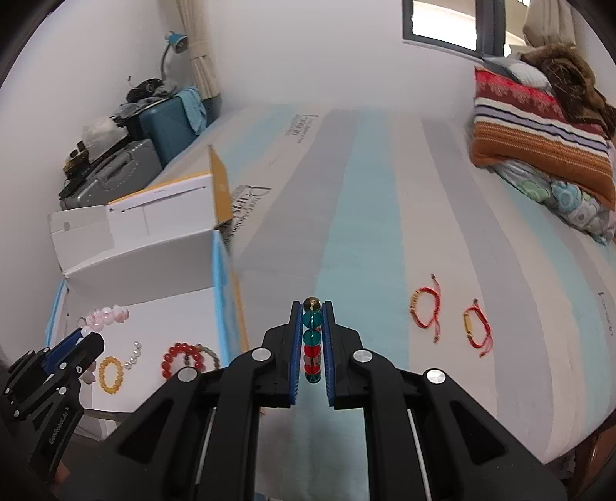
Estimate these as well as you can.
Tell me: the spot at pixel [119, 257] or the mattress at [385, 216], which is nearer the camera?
The spot at pixel [119, 257] is closer to the camera.
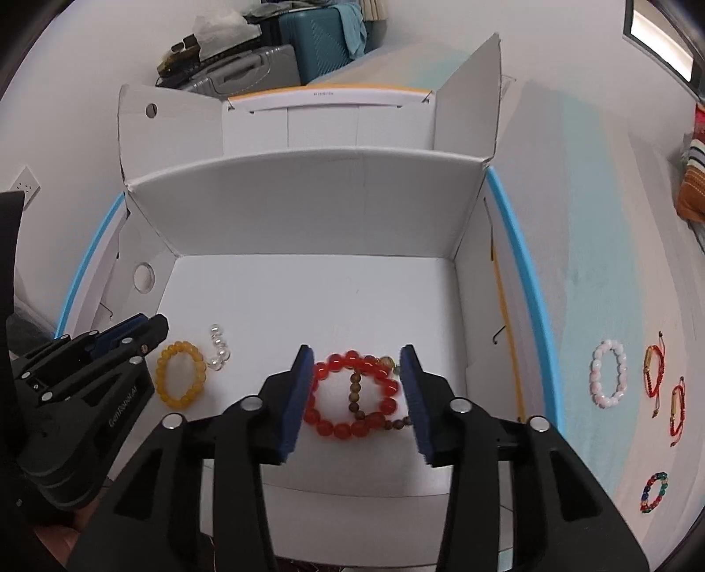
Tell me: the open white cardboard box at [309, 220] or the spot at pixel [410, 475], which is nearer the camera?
The spot at pixel [410, 475] is closer to the camera.
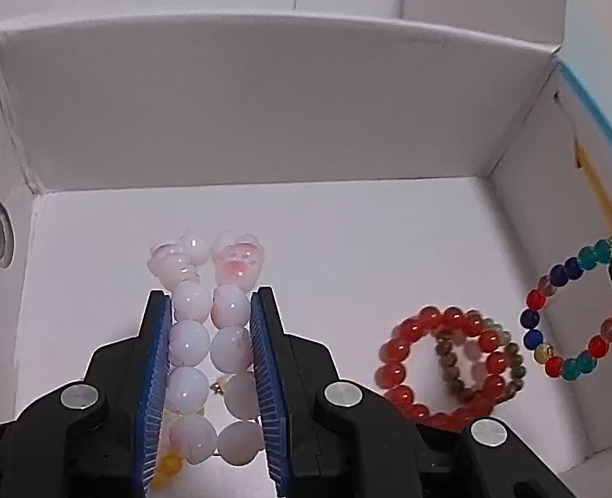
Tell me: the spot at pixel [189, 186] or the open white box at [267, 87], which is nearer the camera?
The open white box at [267, 87] is closer to the camera.
